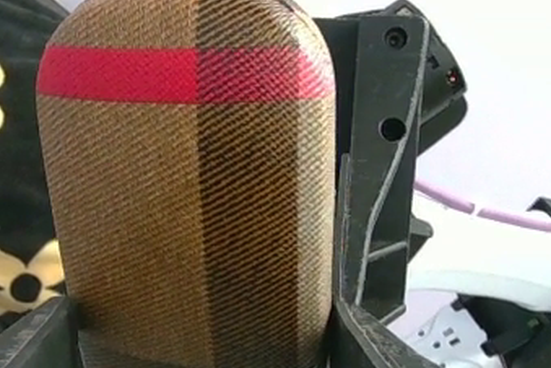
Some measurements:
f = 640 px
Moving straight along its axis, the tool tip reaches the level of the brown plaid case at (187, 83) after 0.008 m.
